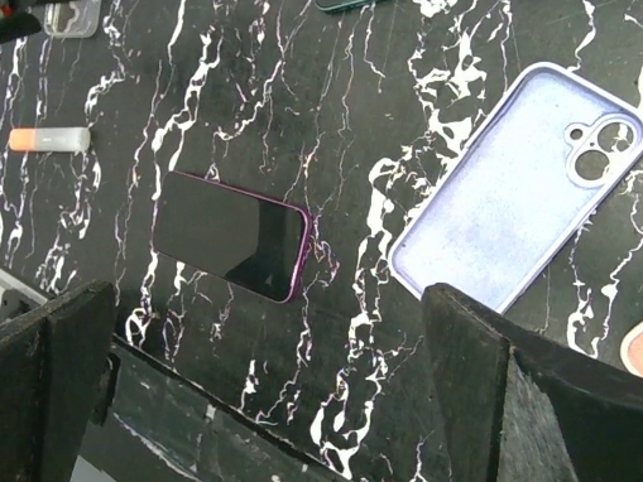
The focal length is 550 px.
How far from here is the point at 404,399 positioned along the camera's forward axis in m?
0.354

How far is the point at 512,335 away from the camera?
0.103 meters

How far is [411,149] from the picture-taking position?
351mm

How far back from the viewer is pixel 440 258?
33.7cm

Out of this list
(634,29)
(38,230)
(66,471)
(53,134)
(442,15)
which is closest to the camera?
(66,471)

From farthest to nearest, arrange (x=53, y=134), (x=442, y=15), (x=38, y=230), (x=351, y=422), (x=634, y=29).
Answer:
1. (x=38, y=230)
2. (x=53, y=134)
3. (x=351, y=422)
4. (x=442, y=15)
5. (x=634, y=29)

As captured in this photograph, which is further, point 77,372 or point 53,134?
point 53,134

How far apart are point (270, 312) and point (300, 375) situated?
1.99 inches

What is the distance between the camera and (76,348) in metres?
0.122

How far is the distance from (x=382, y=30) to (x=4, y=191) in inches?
18.61

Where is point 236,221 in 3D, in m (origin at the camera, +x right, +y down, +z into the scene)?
(-0.066, -0.015, 0.423)

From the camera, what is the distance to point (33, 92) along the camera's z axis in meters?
0.570

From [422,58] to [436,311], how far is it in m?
0.250

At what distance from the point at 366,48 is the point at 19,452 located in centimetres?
33.0

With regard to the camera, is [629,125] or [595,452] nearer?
[595,452]

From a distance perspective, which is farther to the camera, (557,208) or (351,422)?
(351,422)

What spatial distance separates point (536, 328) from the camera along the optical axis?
1.031 ft

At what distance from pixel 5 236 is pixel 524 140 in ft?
1.813

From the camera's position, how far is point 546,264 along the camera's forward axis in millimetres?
308

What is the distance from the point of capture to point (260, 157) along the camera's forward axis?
0.413 metres

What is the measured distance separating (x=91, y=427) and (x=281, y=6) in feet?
1.373

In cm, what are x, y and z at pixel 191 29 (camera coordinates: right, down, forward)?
(-11.0, -17.8, 45.0)

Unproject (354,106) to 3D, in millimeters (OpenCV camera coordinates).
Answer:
(22, -91, 371)
